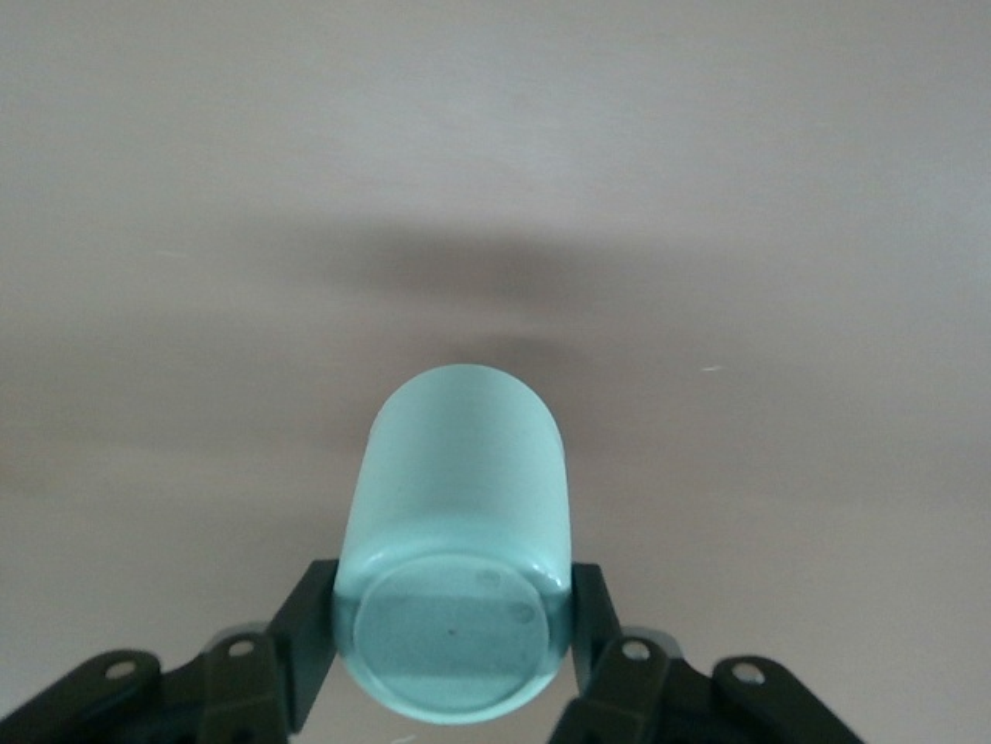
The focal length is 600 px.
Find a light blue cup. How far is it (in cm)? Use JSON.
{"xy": [452, 588], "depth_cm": 12.9}
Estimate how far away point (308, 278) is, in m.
0.320
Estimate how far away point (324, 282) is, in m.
0.321
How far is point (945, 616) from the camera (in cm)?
39.1
